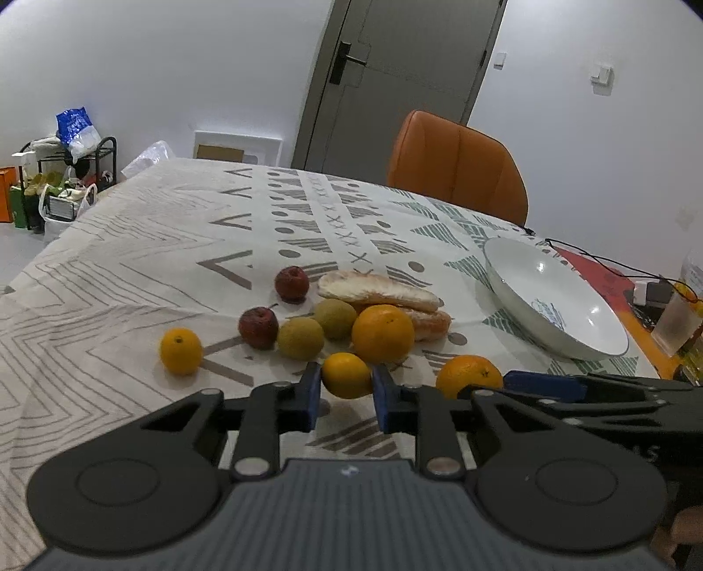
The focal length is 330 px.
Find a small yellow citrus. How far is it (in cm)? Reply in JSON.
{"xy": [347, 374], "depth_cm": 13.9}
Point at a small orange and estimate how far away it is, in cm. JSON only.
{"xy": [181, 352], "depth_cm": 14.9}
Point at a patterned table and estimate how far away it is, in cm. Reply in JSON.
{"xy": [132, 246], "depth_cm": 22.5}
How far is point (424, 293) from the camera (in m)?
0.23
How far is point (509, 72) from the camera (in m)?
1.21
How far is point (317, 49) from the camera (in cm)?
124.8
